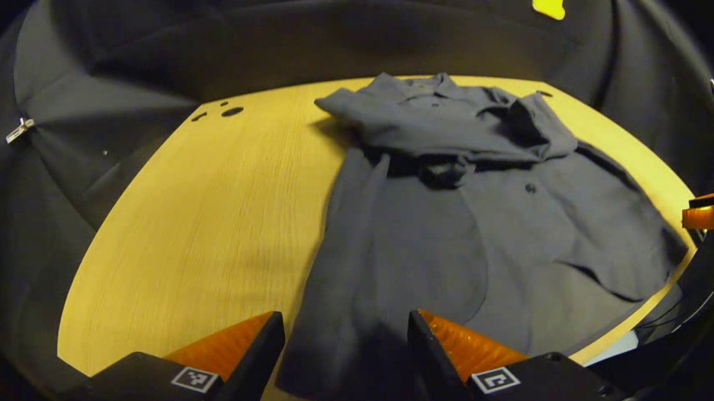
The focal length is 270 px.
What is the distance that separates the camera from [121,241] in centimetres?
25.0

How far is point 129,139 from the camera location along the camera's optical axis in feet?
1.765

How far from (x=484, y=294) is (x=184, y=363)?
0.200m

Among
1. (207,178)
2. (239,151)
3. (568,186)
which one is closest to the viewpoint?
(568,186)

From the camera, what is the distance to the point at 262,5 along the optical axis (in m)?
0.405

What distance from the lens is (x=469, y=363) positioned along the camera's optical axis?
0.078m

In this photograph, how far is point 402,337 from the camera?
0.159 meters

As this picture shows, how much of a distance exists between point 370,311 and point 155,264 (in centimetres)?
23.4

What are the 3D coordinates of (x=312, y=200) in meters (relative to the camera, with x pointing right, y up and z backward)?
(-0.049, 0.000, -0.288)

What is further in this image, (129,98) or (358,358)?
(129,98)

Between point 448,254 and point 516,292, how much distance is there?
0.071 meters

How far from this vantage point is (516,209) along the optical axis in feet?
0.804

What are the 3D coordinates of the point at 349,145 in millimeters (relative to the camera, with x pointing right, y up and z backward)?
(-10, 88, -368)

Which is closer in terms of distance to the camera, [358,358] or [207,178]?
[358,358]

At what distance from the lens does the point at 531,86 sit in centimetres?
60.8

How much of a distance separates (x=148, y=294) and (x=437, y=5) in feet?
2.619

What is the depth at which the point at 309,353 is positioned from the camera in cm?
14.5

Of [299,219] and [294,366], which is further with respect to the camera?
[299,219]

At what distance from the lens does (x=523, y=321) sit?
0.154 meters

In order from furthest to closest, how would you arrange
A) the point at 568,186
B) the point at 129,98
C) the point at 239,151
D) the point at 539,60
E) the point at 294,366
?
1. the point at 539,60
2. the point at 129,98
3. the point at 239,151
4. the point at 568,186
5. the point at 294,366

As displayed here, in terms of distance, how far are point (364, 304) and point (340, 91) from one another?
348mm

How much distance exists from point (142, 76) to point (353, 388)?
83.3 cm

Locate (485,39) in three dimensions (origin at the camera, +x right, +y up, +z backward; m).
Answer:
(0.358, 0.497, -0.541)
